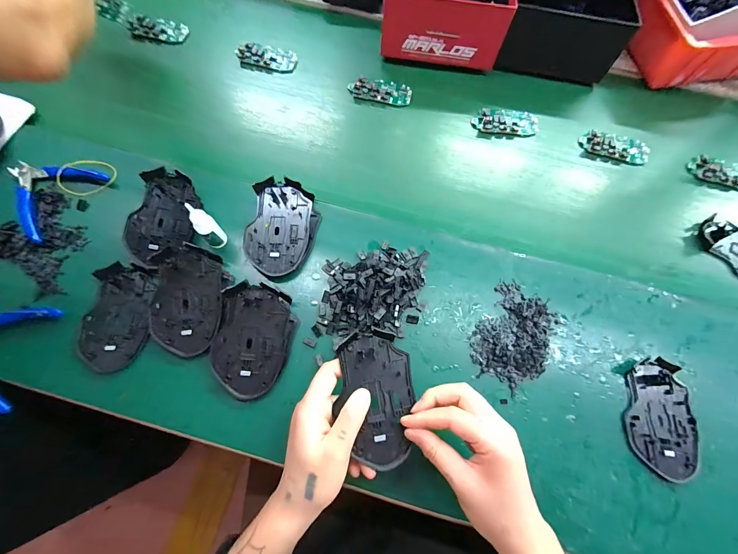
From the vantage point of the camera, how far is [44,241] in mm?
376

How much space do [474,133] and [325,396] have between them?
438 mm

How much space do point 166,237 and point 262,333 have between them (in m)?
0.173

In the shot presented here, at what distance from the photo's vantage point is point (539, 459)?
1.067 feet

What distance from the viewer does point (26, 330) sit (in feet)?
1.152

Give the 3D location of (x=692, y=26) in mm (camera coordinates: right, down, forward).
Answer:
(462, -357, 455)

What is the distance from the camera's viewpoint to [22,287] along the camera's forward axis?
14.08 inches

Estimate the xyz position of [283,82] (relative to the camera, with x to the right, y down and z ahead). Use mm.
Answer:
(-137, -311, 509)

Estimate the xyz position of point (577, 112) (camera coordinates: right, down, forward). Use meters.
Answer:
(0.357, -0.281, 0.546)

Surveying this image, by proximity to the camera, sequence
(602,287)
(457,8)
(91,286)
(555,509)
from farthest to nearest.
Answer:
(457,8)
(602,287)
(91,286)
(555,509)

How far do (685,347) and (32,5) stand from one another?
69.9 centimetres

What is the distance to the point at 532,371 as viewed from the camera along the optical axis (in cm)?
34.9

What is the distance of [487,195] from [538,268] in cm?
11.9

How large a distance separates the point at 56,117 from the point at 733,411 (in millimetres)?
914

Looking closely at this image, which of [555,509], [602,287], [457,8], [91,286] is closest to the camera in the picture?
[555,509]

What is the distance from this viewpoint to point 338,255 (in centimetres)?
39.1

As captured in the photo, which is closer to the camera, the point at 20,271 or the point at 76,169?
the point at 20,271

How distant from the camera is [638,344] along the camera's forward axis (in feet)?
1.214

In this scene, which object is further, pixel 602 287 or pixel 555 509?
pixel 602 287

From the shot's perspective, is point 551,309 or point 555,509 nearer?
point 555,509

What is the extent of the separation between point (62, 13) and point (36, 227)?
244 mm

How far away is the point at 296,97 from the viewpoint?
1.628ft

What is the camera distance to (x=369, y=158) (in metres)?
0.461
